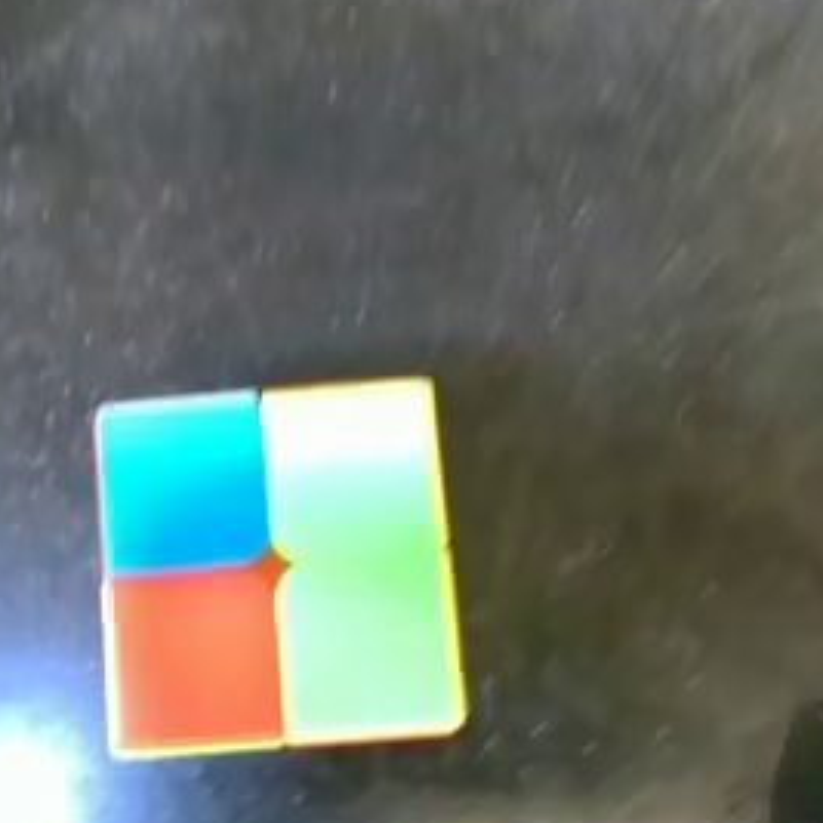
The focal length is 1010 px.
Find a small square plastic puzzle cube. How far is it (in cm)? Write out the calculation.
Location: (272, 516)
Edges: (264, 391), (289, 745)
Size in pixels = sqrt((289 - 264)^2 + (745 - 391)^2) = 355 px
Physical size ≈ 5.0 cm
Distance = focal length * physical size / size in pixels = 1010 * 5.0 / 355 = 14.2 cm
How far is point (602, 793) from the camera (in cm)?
18.2
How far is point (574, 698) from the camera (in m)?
0.186
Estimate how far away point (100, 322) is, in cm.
20.7
